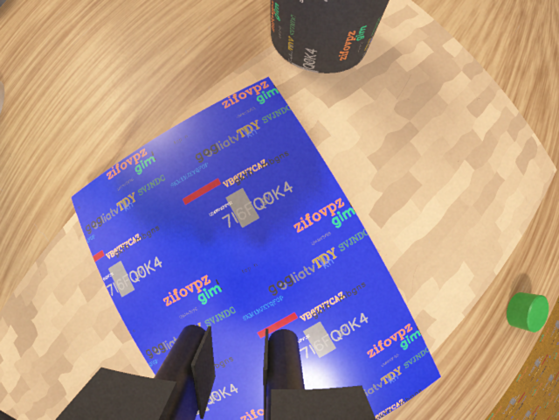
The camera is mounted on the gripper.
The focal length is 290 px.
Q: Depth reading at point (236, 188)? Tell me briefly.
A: 15.1cm.
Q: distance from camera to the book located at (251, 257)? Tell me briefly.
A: Approximately 14.7cm.
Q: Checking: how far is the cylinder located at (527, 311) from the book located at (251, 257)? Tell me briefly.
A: That's roughly 20.0cm.
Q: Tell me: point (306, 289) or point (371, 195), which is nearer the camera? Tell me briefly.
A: That's point (306, 289).
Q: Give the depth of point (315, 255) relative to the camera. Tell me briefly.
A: 14.7cm from the camera.
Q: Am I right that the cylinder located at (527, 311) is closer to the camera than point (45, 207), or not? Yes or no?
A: yes
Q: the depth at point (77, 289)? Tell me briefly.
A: Approximately 16.9cm.
